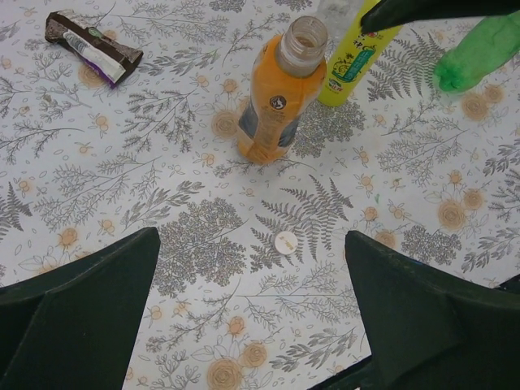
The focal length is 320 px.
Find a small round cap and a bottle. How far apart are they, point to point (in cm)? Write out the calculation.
Small round cap: at (286, 241), depth ≈ 38.4 cm
Bottle: at (289, 68), depth ≈ 22.2 cm
Difference in the image plane ≈ 14.3 cm
Depth difference = 38.4 - 22.2 = 16.2 cm
Total distance = √(difference in the image plane² + depth difference²) = √(14.3² + 16.2²) = 21.6 cm
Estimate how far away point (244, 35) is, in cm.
44.3
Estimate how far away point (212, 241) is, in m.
0.387
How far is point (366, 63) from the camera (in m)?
0.343
